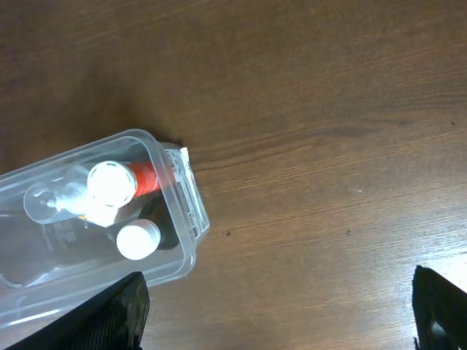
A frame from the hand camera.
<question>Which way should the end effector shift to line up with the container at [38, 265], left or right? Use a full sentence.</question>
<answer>With respect to the fingers, the container at [38, 265] is located on the left.</answer>
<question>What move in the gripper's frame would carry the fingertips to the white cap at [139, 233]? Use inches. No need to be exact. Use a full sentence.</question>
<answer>It's 4 in left, 3 in down and 5 in forward in the gripper's frame.</answer>
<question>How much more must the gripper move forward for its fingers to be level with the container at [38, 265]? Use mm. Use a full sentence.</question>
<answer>The gripper's remaining advance to be level with the container at [38, 265] is 236 mm.</answer>
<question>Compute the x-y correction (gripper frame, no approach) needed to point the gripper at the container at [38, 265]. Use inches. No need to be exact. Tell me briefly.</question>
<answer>You'd move 11 in left and 8 in down.</answer>
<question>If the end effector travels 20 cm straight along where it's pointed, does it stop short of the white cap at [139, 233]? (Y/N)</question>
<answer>N</answer>
